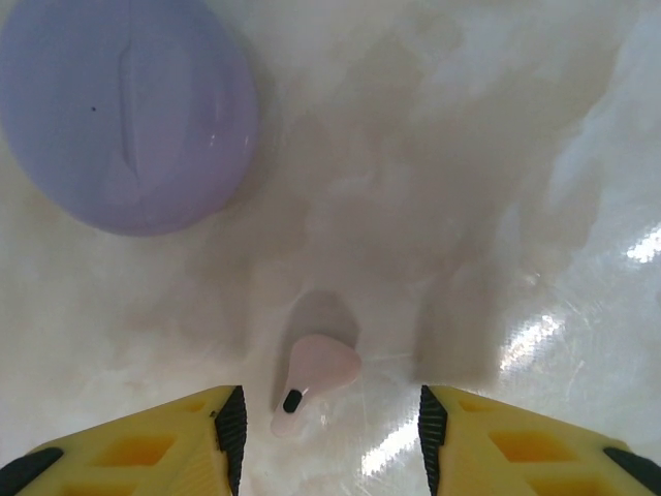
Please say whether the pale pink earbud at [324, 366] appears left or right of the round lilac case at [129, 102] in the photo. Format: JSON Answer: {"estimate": "right"}
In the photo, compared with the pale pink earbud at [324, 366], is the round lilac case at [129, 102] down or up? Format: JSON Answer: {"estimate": "up"}
